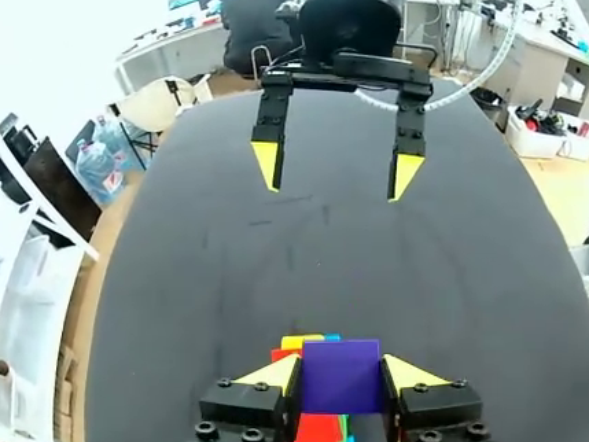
Out of the spot at (291, 36) and the spot at (533, 386), the one further from the camera is the spot at (291, 36).
The spot at (401, 103) appears at a camera distance of 20 centimeters.
From the viewpoint, the spot at (162, 291) is farther than the spot at (393, 63) by approximately 15 centimeters.
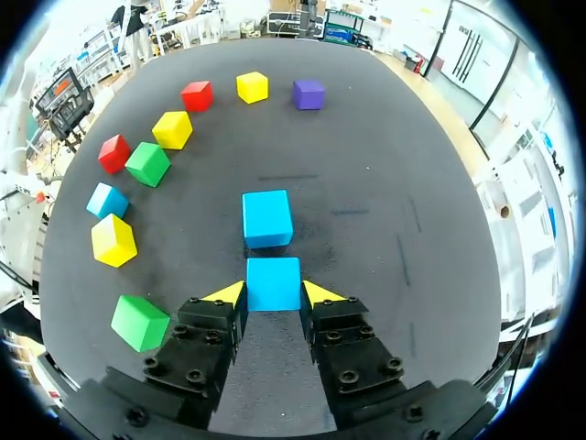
Out of the spot at (428, 135) and the spot at (439, 206), the one further from the camera is the spot at (428, 135).
The spot at (200, 207) appears at a camera distance of 15 centimeters.
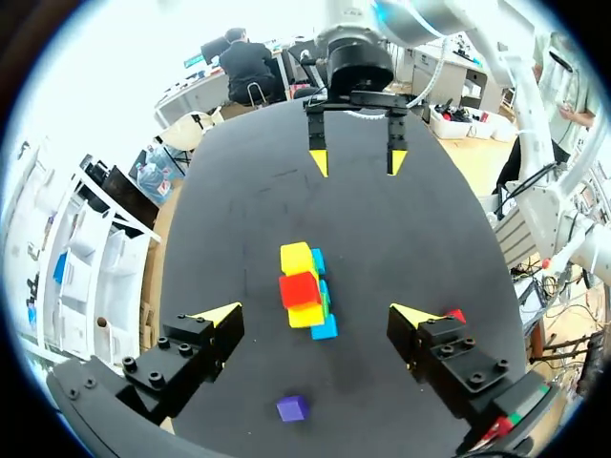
Out of the spot at (237, 100) and the spot at (237, 257), the one further from the camera is the spot at (237, 100).
The spot at (206, 333) appears at a camera distance of 7 centimeters.
